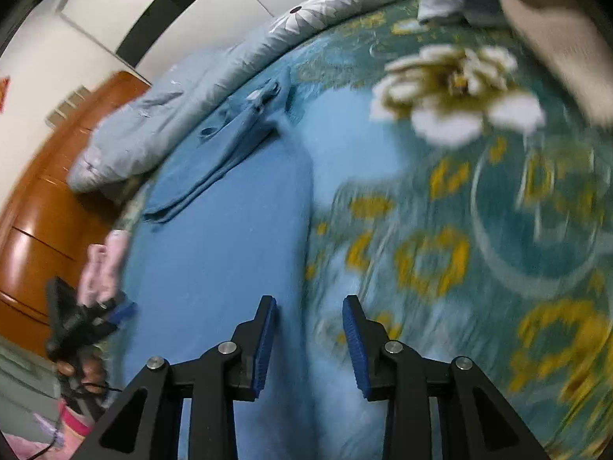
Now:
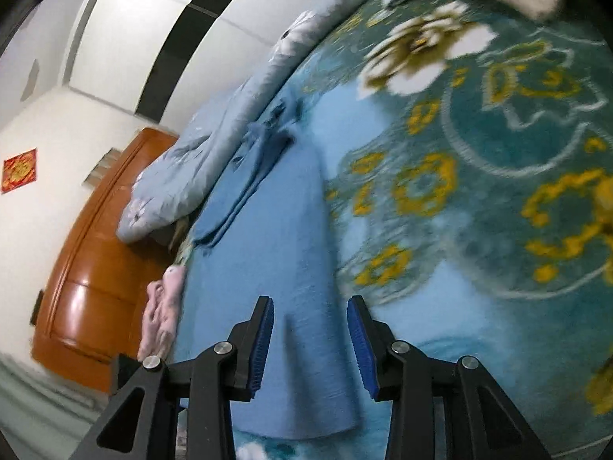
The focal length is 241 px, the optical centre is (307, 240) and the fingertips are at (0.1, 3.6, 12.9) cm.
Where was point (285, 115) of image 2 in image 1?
[276, 102]
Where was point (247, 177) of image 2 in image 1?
[217, 158]
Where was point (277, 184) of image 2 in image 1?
[253, 180]
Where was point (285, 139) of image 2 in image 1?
[270, 131]
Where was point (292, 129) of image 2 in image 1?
[282, 122]
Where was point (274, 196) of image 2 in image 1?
[246, 193]
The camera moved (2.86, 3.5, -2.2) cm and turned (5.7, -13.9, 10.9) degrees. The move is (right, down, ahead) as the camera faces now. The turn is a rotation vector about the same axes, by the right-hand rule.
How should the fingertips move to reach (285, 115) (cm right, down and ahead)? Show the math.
In image 1: (276, 102)
Lens distortion: too large to triangulate
Estimated depth ≈ 28.3 cm
Right of the camera ≈ -2.9 cm
Down from the camera ≈ -16.3 cm
Offset = (right, down, depth) - fingertips = (-2.9, -16.3, 28.3) - (0.1, 3.6, 12.9) = (-3.0, -19.9, 15.4) cm
Is that point where the fingertips would close? no
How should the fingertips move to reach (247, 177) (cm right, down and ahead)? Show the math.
In image 1: (217, 158)
Lens distortion: too large to triangulate
Estimated depth ≈ 33.5 cm
Right of the camera ≈ -8.7 cm
Down from the camera ≈ -9.3 cm
Offset = (right, down, depth) - fingertips = (-8.7, -9.3, 33.5) - (0.1, 3.6, 12.9) = (-8.8, -12.9, 20.6) cm
Is that point where the fingertips would close? no
